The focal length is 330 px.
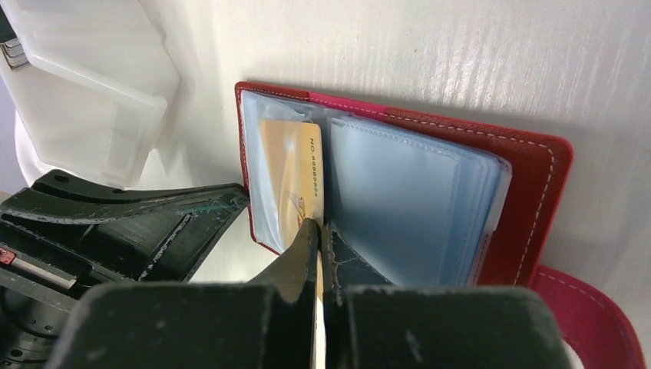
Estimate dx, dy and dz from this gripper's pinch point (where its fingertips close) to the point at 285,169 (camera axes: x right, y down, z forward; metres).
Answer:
(-0.017, -0.025, 0.012)

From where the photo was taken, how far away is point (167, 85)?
22.2 centimetres

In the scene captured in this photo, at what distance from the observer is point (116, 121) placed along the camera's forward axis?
8.59 inches

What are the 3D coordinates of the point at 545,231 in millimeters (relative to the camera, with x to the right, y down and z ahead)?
(68, 14, 101)

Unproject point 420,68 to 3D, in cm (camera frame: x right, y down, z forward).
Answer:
(3.5, -4.2, 11.8)

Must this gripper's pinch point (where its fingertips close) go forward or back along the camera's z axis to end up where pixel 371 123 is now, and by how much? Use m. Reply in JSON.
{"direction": "back", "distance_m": 0.025}

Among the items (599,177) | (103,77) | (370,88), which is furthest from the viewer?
(103,77)

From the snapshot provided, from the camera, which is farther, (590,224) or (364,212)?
(364,212)

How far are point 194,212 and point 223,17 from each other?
112mm

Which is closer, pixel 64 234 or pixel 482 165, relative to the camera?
pixel 482 165

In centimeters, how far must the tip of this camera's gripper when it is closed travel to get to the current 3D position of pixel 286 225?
3.2

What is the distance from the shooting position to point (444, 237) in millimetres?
114

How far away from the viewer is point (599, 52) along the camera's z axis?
86 mm

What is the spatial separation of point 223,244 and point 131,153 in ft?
0.317

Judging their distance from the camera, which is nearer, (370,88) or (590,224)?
(590,224)

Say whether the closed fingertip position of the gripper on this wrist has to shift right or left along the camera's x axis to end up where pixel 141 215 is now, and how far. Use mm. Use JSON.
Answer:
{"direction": "left", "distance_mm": 102}

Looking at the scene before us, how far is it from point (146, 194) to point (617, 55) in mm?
224

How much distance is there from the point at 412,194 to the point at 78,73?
190 millimetres

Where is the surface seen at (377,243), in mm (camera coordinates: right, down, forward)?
(22, 24, 137)

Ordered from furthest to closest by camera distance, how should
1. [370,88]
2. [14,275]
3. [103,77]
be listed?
[103,77] → [14,275] → [370,88]

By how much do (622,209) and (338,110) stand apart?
9.9 centimetres

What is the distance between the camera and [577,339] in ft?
0.350

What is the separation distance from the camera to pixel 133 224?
0.623ft

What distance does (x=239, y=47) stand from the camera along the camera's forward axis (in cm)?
18.0

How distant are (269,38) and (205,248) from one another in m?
0.130

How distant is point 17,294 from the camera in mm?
184

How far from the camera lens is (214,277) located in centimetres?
29.6
